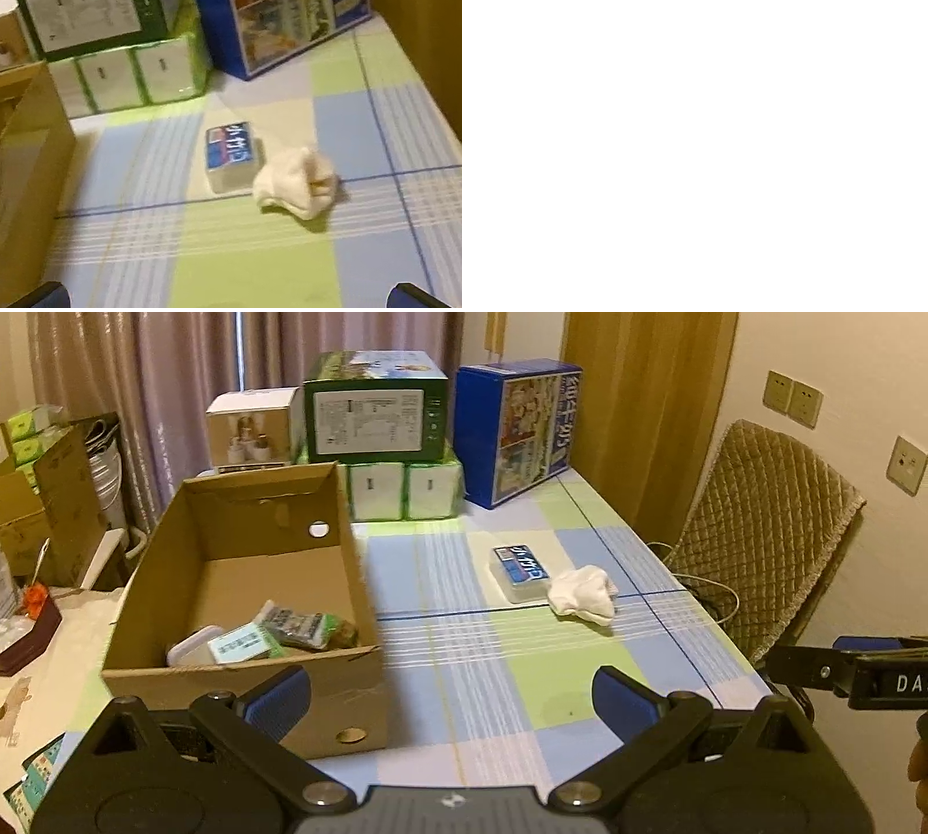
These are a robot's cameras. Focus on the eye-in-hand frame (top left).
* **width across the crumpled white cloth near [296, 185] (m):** 0.080
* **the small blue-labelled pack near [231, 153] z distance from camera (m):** 0.516
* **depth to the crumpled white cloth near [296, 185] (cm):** 43.3
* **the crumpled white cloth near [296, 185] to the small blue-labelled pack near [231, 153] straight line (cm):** 10.6
